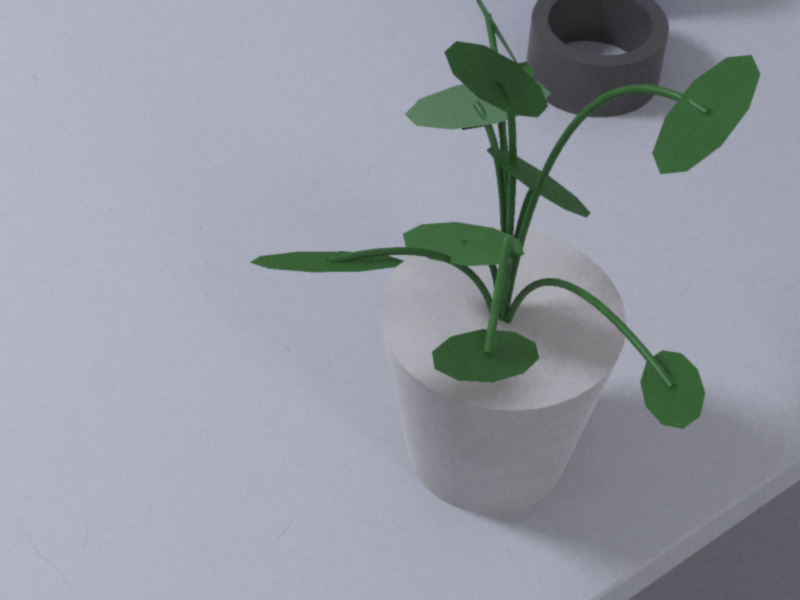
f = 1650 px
The picture puts the point at <556, 94> at a depth of 119.3 centimeters.
The actual distance between the point at <504, 439> and the point at <656, 122> is close to 39.6 centimeters.
The distance from the point at <164, 299> to the point at <435, 477> is 23.2 centimeters.
Between the point at <656, 122> and the point at <382, 393>, the greater distance from the camera belongs to the point at <656, 122>.
The camera is separated from the point at <326, 571> by 92.6 centimeters.
The z-distance from the camera to the point at <164, 299> is 106.1 centimeters.
